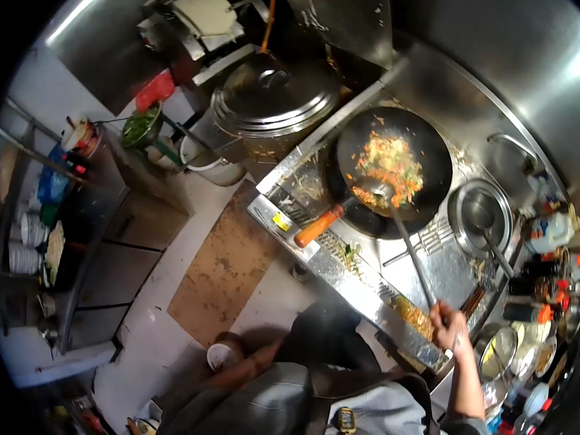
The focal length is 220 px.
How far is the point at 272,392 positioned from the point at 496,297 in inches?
32.62

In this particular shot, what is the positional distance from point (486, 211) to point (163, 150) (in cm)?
202.7

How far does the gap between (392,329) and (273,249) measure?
107.7cm

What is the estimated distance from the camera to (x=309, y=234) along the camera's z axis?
0.508m

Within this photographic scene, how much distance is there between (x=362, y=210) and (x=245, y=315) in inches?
48.27

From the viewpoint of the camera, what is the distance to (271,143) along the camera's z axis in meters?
0.818

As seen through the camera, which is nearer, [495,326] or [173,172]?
[495,326]

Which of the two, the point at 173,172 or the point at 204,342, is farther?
the point at 173,172

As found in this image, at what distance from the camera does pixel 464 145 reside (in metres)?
0.696

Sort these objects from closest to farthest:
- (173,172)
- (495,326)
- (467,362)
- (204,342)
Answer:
(467,362)
(495,326)
(204,342)
(173,172)

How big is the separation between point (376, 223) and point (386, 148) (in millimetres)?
263

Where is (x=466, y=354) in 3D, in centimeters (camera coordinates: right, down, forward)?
(31.3, 25.0, 25.2)

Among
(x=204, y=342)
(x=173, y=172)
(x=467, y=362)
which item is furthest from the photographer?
(x=173, y=172)

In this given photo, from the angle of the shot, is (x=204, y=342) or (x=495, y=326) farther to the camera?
(x=204, y=342)

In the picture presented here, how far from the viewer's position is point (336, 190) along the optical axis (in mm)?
620

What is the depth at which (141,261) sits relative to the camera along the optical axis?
1.364 meters

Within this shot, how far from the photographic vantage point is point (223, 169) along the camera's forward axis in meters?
1.574

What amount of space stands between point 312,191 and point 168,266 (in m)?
1.480

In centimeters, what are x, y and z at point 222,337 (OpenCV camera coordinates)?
(-53.5, 88.3, 145.2)

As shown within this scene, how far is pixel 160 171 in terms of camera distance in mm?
1673

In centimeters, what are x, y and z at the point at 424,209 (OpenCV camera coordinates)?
(40.7, -2.9, 59.2)

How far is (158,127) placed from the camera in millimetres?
1353

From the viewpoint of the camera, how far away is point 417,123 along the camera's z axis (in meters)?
0.617
